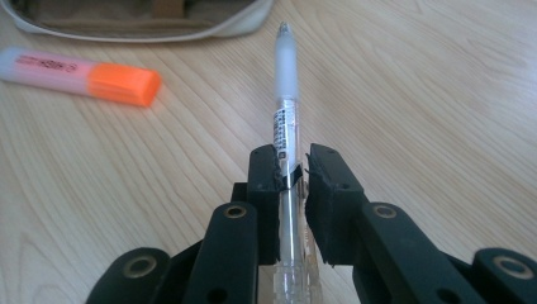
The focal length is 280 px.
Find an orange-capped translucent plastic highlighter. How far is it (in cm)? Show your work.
Pixel: (110, 81)
Endpoints: (75, 93), (81, 60)
Apparent size = √((81 - 75)² + (93 - 60)²) = 34 px
Real size ≈ 2.2 cm
Distance = focal length × real size / apparent size = 280 × 2.2 / 34 = 18.1 cm
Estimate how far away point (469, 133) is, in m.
0.152
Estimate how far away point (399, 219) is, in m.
0.066
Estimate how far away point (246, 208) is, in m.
0.071
